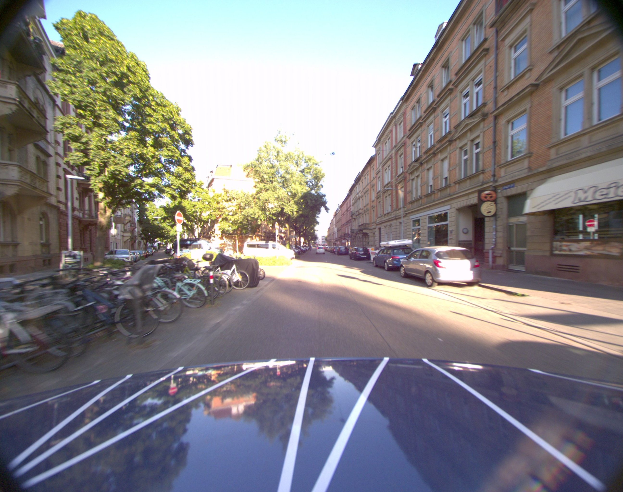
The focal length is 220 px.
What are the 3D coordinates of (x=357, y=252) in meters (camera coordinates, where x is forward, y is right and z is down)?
(22.91, 4.71, 0.45)

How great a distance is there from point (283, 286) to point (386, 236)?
76.1 ft

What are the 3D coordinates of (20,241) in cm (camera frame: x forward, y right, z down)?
(1215, -1624, -41)

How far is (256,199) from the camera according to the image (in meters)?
27.6

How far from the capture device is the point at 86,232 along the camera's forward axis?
2344cm

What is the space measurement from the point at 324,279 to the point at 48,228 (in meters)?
20.2

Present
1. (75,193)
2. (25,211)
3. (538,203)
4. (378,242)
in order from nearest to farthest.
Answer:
(538,203) → (25,211) → (75,193) → (378,242)

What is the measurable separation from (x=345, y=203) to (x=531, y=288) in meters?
62.7

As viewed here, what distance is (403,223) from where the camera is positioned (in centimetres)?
2296

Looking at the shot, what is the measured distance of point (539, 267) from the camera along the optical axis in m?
9.08

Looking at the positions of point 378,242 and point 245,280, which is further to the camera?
point 378,242

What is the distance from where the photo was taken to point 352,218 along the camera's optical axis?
50.3 meters

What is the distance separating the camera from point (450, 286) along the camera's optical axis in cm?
876

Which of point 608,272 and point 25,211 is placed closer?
point 608,272

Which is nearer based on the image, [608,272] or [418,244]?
[608,272]

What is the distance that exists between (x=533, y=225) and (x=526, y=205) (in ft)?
5.60

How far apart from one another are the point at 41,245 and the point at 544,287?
1060 inches

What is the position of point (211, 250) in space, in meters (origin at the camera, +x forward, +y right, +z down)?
(25.82, -11.91, 0.21)

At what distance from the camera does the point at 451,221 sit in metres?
14.8

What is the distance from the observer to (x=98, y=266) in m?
14.0

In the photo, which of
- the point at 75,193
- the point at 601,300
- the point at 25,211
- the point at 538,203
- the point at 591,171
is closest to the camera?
the point at 601,300

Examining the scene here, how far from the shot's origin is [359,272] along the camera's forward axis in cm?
1389

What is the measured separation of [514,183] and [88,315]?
15.1 meters
